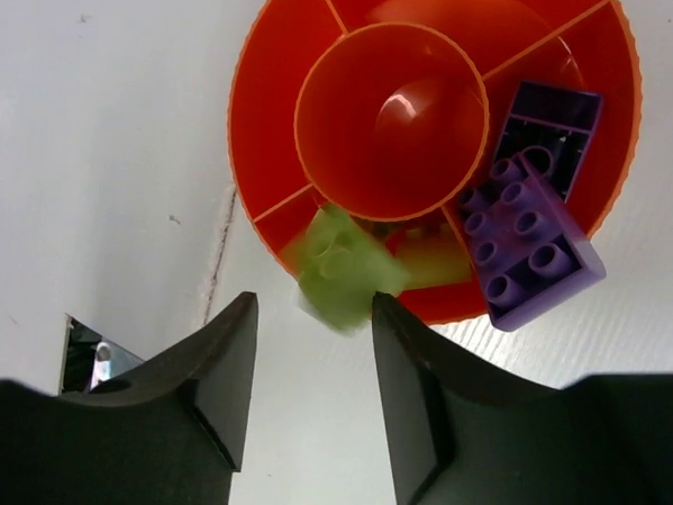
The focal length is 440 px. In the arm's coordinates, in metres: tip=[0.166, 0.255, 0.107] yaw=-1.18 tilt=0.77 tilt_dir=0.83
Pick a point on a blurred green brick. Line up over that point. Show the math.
Blurred green brick: at (342, 268)
Where the gripper would land: (319, 300)
Error right in the image ≈ 0.007 m
Error up in the image ≈ 0.011 m
Image right, in the arm's axes = (cos(yaw), sin(yaw)) = (cos(-1.18), sin(-1.18)) = (0.381, -0.925)
Image up, in the arm's axes = (-sin(yaw), cos(yaw)) = (0.925, 0.381)
Move = error right × image right + error up × image up = 0.007 × (0.381, -0.925) + 0.011 × (0.925, 0.381) = (0.013, -0.002) m
Target = tip + move = (0.166, 0.255) + (0.013, -0.002) = (0.179, 0.253) m
Length of the move = √(0.013² + (-0.002)²) = 0.013 m
Lined up before moving (within 0.02 m)? 0.013 < 0.02, so yes
